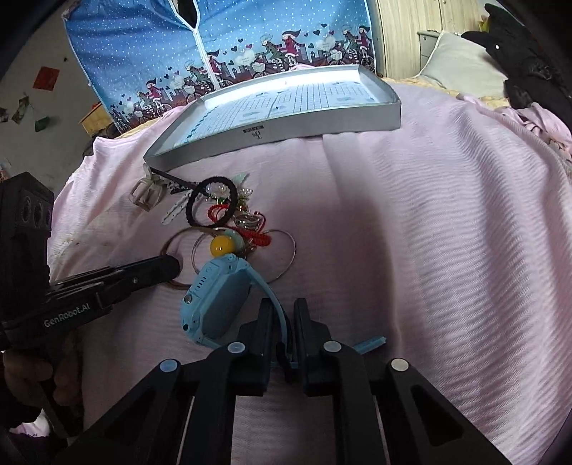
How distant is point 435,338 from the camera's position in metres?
0.082

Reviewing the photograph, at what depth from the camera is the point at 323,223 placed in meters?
0.153

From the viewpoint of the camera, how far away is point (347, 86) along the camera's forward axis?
0.957 ft

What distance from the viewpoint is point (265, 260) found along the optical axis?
14.8cm

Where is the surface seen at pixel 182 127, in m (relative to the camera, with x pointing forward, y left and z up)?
(0.340, 0.189, 0.231)

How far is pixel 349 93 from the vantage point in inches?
10.57

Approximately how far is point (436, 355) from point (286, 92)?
0.415 m

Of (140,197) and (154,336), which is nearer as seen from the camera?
(154,336)

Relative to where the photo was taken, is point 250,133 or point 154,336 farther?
point 250,133

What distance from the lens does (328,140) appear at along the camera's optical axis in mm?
210

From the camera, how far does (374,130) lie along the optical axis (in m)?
0.199

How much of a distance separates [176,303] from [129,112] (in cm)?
137.8

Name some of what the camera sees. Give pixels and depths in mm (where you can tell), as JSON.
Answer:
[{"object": "bangle", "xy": [174, 239]}, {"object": "blue watch", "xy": [215, 297], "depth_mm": 110}]

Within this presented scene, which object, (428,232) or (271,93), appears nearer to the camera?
(428,232)

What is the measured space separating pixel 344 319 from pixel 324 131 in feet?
0.633

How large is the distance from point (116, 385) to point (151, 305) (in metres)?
0.072

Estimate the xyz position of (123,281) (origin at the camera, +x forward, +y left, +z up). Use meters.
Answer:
(0.113, 0.102, -0.020)

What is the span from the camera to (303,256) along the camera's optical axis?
0.141m
